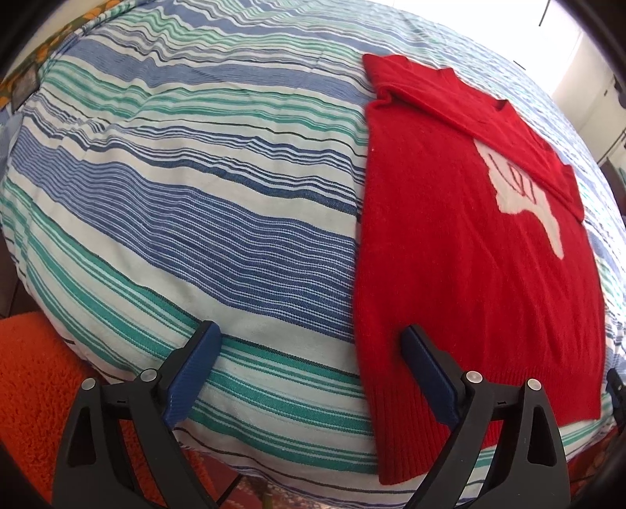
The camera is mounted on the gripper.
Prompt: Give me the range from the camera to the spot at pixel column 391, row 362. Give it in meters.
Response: Roughly 0.098 meters from the viewpoint.

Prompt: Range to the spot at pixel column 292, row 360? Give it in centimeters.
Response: The camera is 9.5 centimeters from the spot at pixel column 292, row 360.

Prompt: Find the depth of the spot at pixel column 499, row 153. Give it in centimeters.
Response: 19.3 centimeters from the camera.

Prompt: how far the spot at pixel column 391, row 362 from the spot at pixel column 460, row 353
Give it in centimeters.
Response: They're about 4.3 centimeters apart.

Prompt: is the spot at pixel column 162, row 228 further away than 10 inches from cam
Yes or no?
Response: no

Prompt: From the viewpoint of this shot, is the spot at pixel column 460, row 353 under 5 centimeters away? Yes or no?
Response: no

